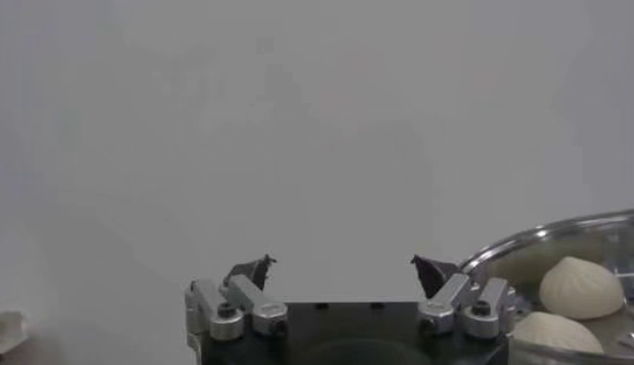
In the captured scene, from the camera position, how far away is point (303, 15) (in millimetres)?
615

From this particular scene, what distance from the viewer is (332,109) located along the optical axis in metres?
0.627

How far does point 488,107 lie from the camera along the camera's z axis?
2.075ft

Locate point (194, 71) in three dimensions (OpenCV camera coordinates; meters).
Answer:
(-0.195, -0.177, 0.614)

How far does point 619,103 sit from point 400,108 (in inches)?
14.68

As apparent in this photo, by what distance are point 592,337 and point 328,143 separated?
0.425m

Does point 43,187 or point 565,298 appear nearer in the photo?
point 565,298

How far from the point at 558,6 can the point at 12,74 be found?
34.89 inches

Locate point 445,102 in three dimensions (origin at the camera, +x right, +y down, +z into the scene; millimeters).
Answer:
(212, -132, 631)

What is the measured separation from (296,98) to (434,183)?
268mm

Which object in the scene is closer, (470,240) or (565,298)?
(565,298)

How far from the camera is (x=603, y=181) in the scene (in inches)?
25.38

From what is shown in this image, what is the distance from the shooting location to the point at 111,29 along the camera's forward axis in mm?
603

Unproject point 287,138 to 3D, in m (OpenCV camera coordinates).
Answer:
(-0.048, -0.071, 0.628)

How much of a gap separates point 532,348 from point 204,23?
602 mm

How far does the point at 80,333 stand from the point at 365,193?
525 mm

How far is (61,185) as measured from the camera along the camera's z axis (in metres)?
0.617

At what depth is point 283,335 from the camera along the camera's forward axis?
0.537ft

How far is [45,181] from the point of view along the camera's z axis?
0.616 meters

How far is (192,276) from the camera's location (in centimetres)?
63.9

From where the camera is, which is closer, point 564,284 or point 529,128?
point 564,284
